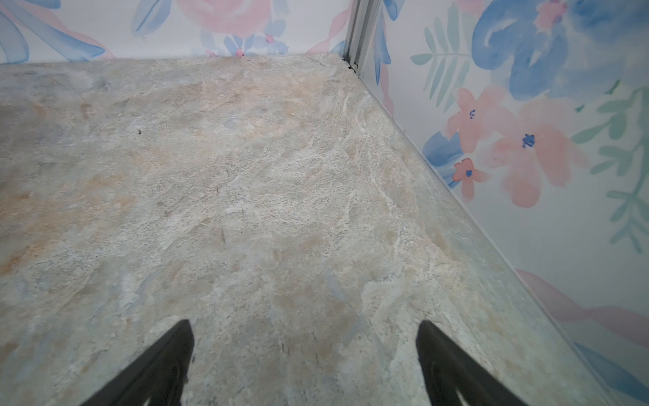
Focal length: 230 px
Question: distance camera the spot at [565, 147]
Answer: Roughly 0.20 m

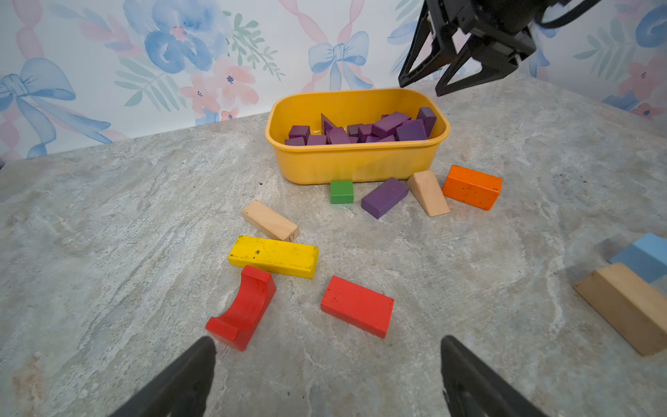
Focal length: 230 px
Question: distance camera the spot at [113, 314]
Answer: Roughly 0.22 m

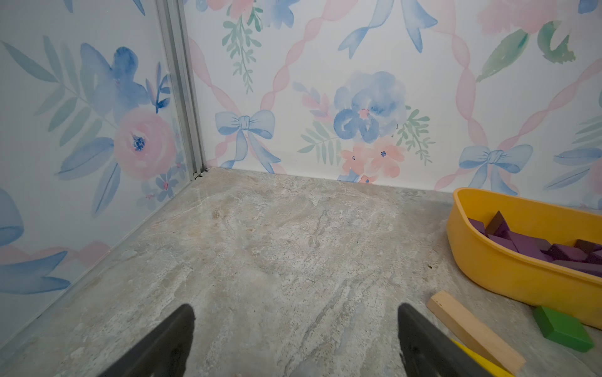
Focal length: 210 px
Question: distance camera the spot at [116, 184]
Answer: Roughly 0.33 m

